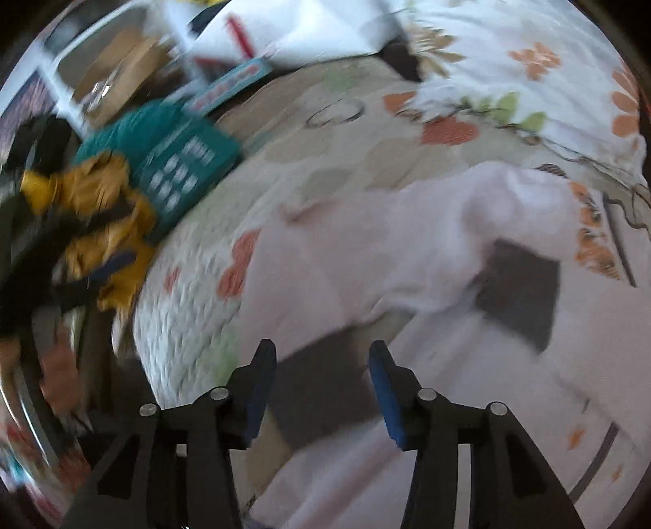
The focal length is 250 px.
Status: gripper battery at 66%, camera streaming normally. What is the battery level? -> 66%
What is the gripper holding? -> Nothing; its jaws are empty
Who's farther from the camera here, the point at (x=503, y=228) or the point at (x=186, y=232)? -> point at (x=186, y=232)
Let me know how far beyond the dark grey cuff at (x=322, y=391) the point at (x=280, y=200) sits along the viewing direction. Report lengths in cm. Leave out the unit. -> 13
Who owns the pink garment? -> I can't tell who owns it from the photo.
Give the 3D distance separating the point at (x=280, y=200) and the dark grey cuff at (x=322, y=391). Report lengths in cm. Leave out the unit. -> 23
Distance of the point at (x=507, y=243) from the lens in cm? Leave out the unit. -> 18
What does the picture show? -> A black gripper is above a floral-patterned bed with a pale pink and grey garment on it, with assorted items and another black device at the left.
